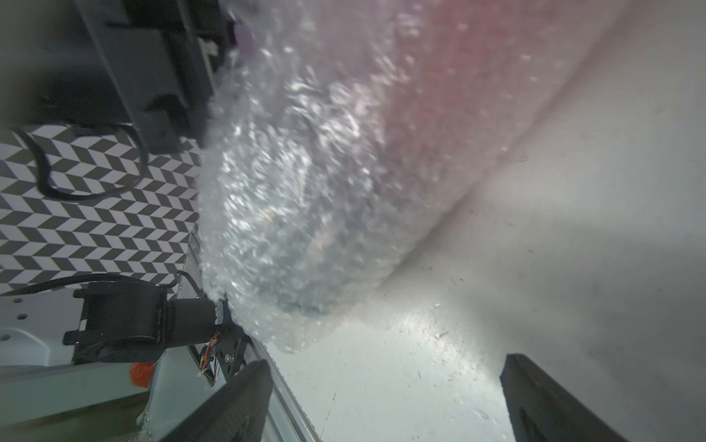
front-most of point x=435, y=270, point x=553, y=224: point x=553, y=224
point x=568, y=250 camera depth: 11 centimetres
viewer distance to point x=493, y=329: 12 centimetres
